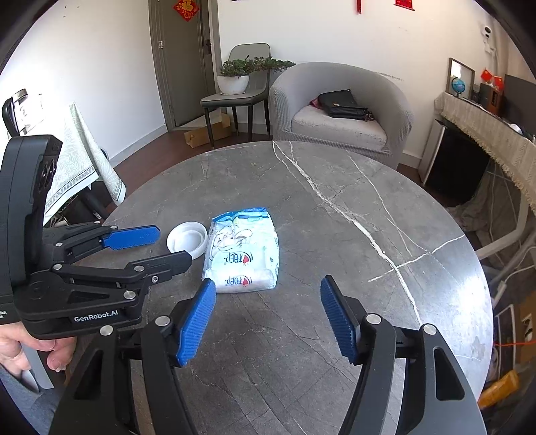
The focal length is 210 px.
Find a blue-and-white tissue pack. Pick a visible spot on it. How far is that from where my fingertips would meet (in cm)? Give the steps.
Where the fingertips would meet: pixel (269, 282), depth ~ 12.9 cm
Blue-and-white tissue pack: pixel (243, 250), depth ~ 15.4 cm
Forward = object depth - fingertip depth = 15.4 - 12.9 = 2.5 cm
Right of the fingertips ~ -2.0 cm
Down from the fingertips ~ -1.8 cm
Total distance = sqrt(forward**2 + right**2 + down**2) = sqrt(2.5**2 + (-2.0)**2 + (-1.8)**2) = 3.7 cm
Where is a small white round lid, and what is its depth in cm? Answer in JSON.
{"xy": [190, 237], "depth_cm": 18.9}
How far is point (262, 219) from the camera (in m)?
0.181
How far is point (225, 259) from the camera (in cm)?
15.0
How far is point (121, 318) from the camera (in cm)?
8.0
